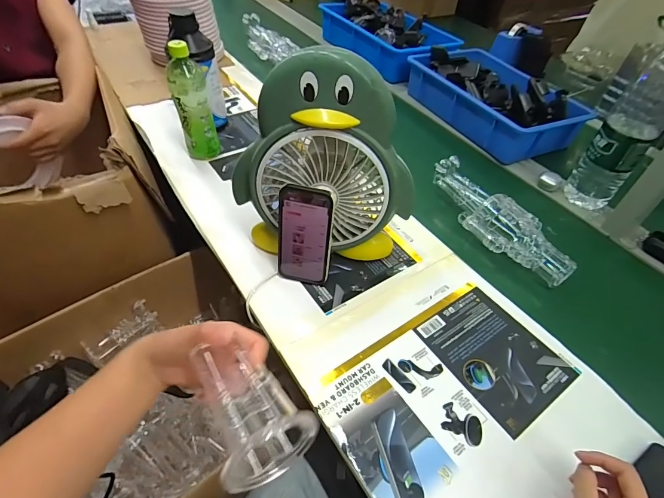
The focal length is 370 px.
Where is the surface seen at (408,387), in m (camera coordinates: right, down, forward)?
(0.100, 0.180, 0.462)

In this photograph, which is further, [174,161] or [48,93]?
[48,93]

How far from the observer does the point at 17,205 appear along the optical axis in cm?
62.1

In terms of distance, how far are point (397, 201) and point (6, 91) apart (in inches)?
36.81

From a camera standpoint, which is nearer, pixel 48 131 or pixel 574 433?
pixel 574 433

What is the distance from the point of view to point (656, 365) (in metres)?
0.66

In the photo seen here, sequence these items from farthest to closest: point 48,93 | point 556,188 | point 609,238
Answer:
point 48,93 > point 556,188 > point 609,238

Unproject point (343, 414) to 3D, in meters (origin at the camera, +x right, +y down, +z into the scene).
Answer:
(0.016, 0.201, 0.437)

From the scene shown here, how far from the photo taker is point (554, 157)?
35.73 inches

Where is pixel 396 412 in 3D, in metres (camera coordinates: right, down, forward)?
(0.081, 0.202, 0.441)

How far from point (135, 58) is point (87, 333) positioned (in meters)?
0.80

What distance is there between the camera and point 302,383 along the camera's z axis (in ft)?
1.52

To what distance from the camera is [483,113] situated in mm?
822

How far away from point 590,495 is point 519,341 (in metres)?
0.21

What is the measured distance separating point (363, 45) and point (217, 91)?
509 mm

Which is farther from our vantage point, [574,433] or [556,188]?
[556,188]

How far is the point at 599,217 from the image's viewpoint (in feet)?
2.33

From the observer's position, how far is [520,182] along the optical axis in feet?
2.33

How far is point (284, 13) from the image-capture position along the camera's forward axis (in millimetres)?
1570

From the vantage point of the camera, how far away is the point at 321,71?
0.44 meters

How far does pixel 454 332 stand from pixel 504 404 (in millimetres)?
113

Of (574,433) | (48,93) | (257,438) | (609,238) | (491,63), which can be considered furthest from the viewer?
(491,63)

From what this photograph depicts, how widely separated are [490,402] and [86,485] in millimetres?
441
